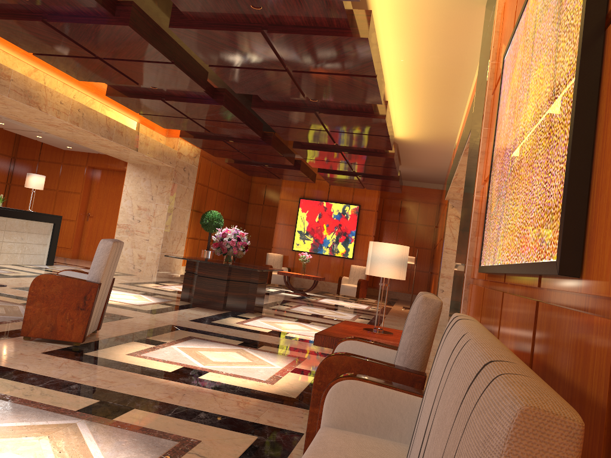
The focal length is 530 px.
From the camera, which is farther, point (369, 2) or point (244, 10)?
point (369, 2)

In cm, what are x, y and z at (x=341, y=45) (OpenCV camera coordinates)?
(37, -169, 549)

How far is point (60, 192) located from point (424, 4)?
12509mm

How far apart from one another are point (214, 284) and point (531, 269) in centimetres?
710

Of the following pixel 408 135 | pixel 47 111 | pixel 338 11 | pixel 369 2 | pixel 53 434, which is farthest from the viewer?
pixel 408 135

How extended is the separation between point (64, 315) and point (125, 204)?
9072 millimetres

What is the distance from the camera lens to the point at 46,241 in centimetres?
1179

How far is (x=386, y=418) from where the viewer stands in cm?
223

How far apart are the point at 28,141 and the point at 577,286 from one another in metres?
16.9

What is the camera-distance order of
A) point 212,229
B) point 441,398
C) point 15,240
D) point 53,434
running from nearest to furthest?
point 441,398, point 53,434, point 15,240, point 212,229

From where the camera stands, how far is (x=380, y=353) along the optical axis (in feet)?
10.9

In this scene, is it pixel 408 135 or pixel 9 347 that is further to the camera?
pixel 408 135

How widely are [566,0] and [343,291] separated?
14.2 metres

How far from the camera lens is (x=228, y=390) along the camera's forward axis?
395 cm

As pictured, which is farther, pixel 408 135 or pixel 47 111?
pixel 408 135

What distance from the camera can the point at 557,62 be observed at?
72.3 inches

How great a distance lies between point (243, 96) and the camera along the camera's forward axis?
11.1 metres

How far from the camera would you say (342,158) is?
38.4 ft

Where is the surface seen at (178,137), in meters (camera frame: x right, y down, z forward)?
(-3.16, -1.75, 13.17)

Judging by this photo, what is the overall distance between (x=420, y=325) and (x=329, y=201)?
1427 cm

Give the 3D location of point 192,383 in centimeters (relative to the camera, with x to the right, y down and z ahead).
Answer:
(-86, 133, 400)

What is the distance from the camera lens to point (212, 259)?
9557 mm

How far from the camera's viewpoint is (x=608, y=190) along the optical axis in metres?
1.31
